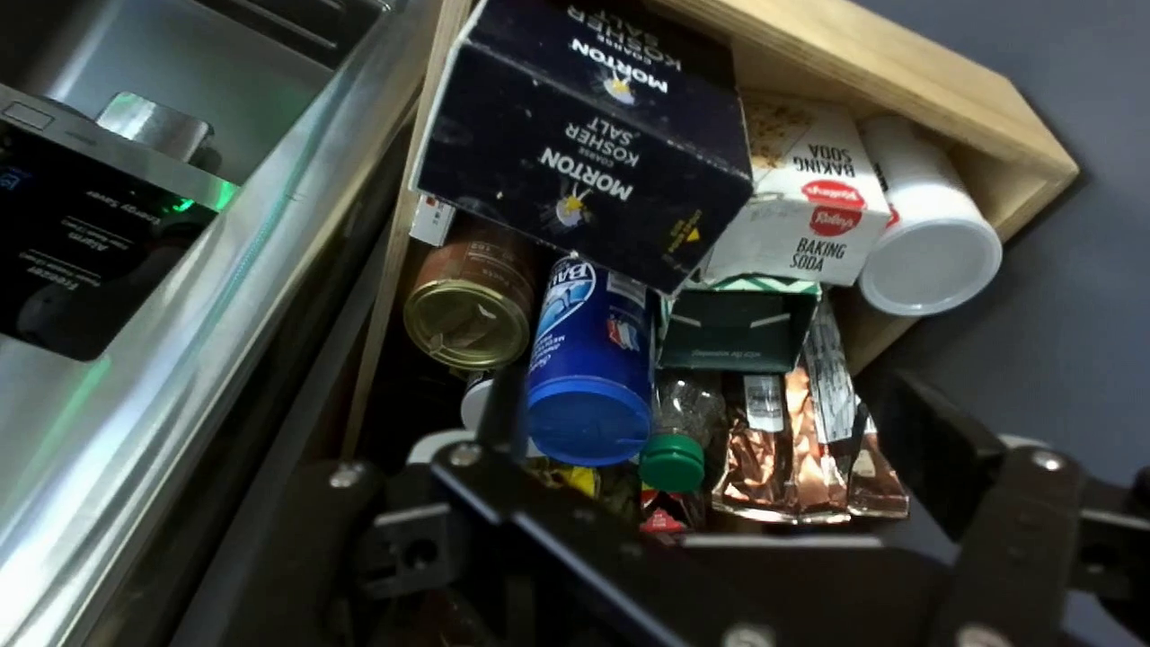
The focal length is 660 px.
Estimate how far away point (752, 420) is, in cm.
43.8
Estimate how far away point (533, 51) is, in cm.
26.7
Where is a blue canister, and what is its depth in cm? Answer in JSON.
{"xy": [589, 369], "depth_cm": 34.2}
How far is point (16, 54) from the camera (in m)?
0.50
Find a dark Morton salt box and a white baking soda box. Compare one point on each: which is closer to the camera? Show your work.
Dark Morton salt box: pixel (585, 144), depth ~ 26.4 cm
White baking soda box: pixel (799, 194), depth ~ 33.4 cm
Comparison: 26.4 < 33.4
Closer to the camera: dark Morton salt box
